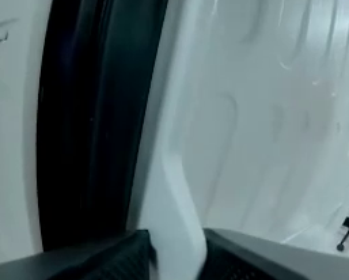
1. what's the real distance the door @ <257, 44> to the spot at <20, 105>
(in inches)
Looks like 5.9 inches.
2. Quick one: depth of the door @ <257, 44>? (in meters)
Looks like 0.123 meters.
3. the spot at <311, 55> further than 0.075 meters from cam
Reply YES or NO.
YES
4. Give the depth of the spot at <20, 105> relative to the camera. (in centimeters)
Somewhere near 9.9 centimeters.
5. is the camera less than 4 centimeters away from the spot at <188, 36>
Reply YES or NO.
NO
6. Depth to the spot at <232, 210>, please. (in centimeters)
Looks like 17.5 centimeters.
